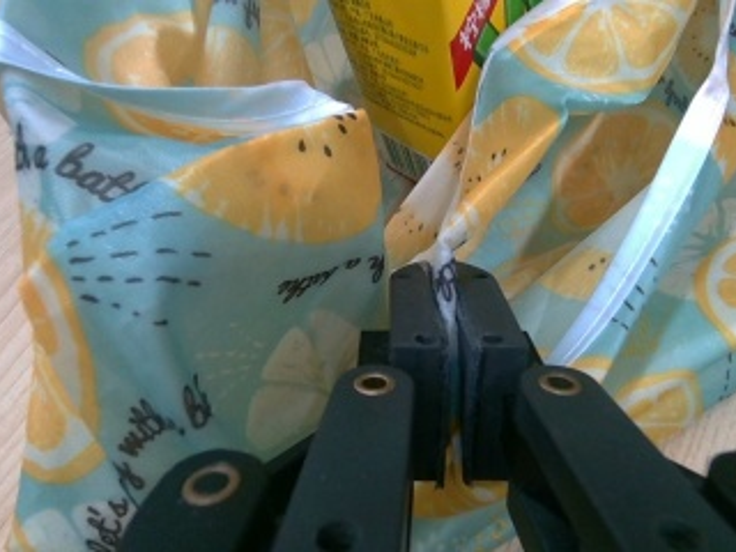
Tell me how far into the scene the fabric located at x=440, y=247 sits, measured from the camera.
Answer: Estimated at 3.8 inches.
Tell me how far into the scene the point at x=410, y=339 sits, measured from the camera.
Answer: Estimated at 3.2 inches.
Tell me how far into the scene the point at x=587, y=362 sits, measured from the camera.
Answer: Estimated at 3.8 inches.
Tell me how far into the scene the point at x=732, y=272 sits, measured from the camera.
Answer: Estimated at 4.6 inches.
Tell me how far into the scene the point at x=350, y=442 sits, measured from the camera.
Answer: Estimated at 2.3 inches.
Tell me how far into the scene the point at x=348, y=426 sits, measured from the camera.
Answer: Estimated at 2.5 inches.
